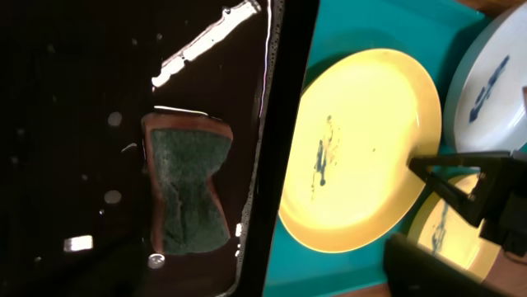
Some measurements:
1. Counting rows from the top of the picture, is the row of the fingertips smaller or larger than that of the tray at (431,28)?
The row number is larger for the fingertips.
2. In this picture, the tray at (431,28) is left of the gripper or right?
Right, I think.
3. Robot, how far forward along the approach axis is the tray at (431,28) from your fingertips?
About 20.8 cm.
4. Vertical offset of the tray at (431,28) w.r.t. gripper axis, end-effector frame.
6.5 cm up relative to the gripper axis.
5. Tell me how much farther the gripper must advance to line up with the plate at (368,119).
Roughly 16.3 cm ahead of the tips.
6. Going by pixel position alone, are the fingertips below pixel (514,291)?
No.
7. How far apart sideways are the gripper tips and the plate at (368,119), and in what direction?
Maybe 9.6 cm right.
